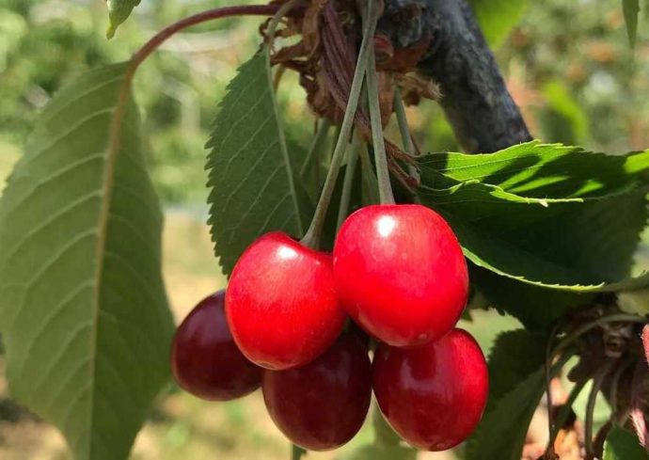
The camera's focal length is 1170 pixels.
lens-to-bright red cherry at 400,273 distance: 7.7 inches
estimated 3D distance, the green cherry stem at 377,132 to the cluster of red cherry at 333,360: 1.8 inches
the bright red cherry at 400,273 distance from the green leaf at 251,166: 2.7 inches
